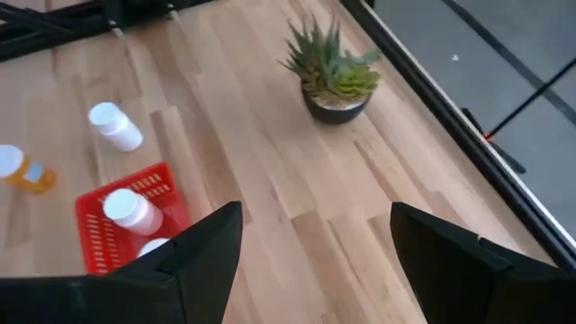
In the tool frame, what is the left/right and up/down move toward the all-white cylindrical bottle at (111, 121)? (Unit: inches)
9.6 in left, then 1.0 in down
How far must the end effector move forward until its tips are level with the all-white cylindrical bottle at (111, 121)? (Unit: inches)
10.7 in
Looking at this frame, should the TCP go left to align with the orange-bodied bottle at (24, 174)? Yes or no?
yes
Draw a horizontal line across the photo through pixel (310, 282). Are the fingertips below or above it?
above
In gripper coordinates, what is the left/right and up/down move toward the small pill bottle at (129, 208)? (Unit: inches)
7.5 in left, then 4.1 in down
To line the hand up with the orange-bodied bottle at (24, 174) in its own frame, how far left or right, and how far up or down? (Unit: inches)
13.7 in left, then 3.4 in down
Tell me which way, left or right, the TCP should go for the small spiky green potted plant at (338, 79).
right
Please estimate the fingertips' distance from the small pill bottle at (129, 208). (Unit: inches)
11.2 in
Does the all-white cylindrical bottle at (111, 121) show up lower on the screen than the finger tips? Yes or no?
no
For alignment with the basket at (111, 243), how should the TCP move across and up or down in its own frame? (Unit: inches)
9.2 in left, then 6.4 in down
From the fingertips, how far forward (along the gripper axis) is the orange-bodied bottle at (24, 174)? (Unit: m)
0.240 m
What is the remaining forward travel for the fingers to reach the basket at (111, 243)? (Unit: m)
0.202 m
